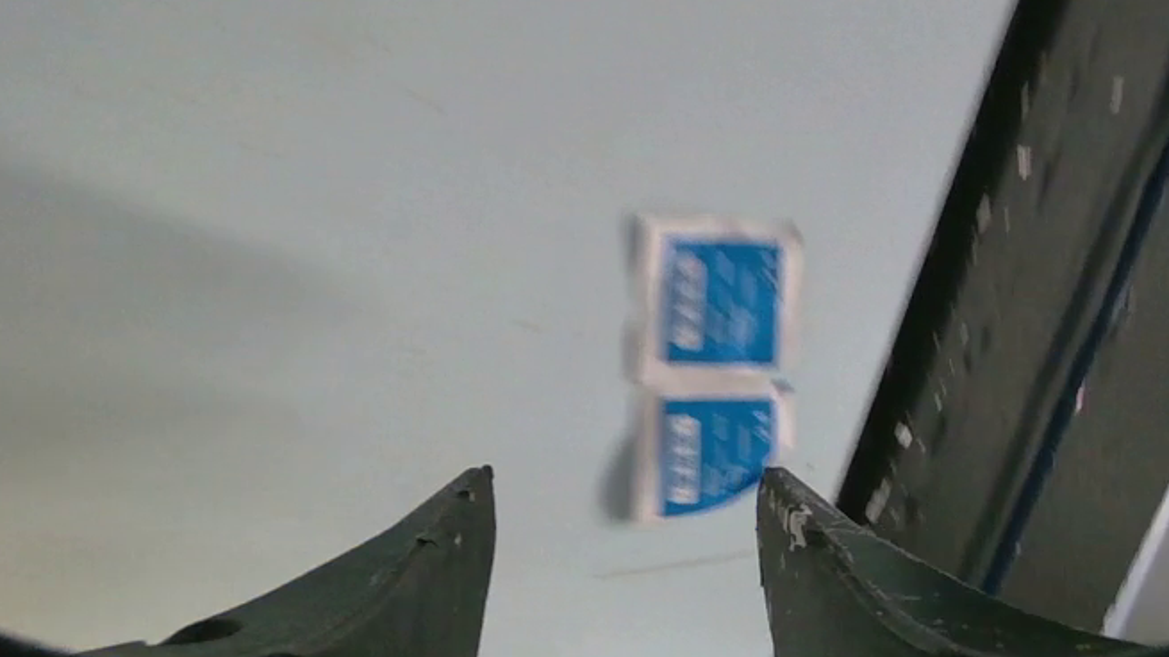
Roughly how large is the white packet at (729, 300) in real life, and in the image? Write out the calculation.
Real size ≈ 5.0 cm
Opposite edges: (644, 299), (799, 301)
Size in pixels = sqrt((799 - 644)^2 + (301 - 299)^2) = 155 px
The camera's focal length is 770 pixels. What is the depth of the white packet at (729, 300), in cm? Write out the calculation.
Depth = focal length * real size / size in pixels = 770 * 5.0 / 155 = 24.8 cm
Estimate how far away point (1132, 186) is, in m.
0.258
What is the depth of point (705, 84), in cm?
22.1
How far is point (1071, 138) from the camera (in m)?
0.250
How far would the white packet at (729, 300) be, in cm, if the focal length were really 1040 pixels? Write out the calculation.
Depth = focal length * real size / size in pixels = 1040 * 5.0 / 155 = 33.5 cm
